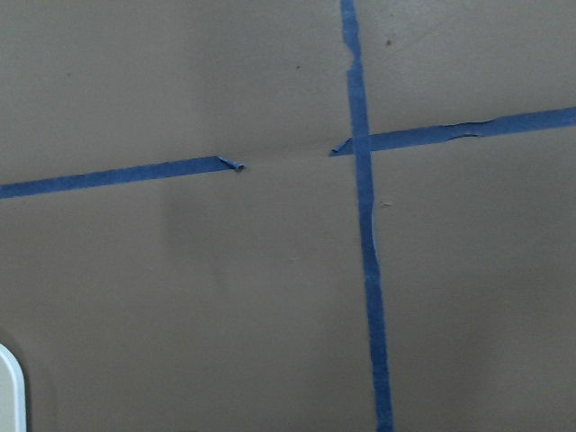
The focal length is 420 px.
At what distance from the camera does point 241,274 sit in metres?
0.264

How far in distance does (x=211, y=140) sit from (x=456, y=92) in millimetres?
151

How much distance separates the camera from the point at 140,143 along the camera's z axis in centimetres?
28.0

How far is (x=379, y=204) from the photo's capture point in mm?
247

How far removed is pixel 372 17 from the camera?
0.818 feet

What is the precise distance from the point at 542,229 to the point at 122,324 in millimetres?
265

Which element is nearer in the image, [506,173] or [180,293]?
[506,173]

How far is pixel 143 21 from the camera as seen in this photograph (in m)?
0.281

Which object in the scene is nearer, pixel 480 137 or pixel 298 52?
pixel 480 137

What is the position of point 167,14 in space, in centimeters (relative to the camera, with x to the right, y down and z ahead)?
(-8.1, -13.3, 27.7)

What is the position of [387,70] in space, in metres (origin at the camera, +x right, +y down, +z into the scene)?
(0.058, -0.085, 0.247)

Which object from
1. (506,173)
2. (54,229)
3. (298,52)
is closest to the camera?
(506,173)

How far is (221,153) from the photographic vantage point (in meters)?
0.268

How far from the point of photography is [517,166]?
0.761 feet

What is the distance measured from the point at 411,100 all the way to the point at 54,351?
29.0cm

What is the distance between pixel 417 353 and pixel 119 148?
0.231 m

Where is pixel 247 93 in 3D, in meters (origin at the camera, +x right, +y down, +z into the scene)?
(-0.027, -0.077, 0.265)

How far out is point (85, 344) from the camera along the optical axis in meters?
0.286

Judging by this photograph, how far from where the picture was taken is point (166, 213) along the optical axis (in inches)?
10.83

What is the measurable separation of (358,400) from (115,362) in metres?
0.162

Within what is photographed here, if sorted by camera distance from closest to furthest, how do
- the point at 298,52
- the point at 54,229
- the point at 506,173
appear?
the point at 506,173, the point at 298,52, the point at 54,229

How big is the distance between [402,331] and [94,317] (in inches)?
8.04

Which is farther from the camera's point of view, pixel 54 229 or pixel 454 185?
pixel 54 229
